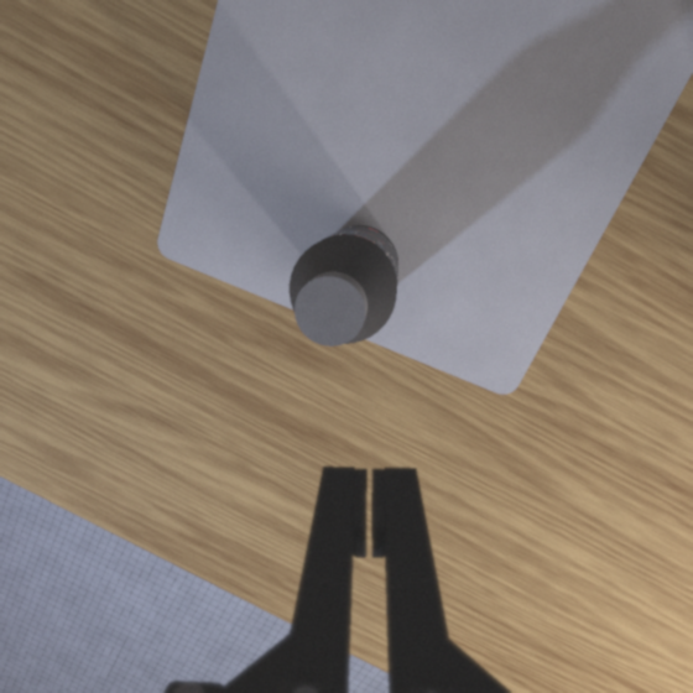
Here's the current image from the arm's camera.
The distance from the camera to the bottle located at <337, 293> is twenty centimetres.
Measured in 3D, the distance from the bottle located at <337, 293> to the spot at <100, 634> is one hundred fifty-five centimetres.
The depth of the spot at <312, 328> is twenty-one centimetres.
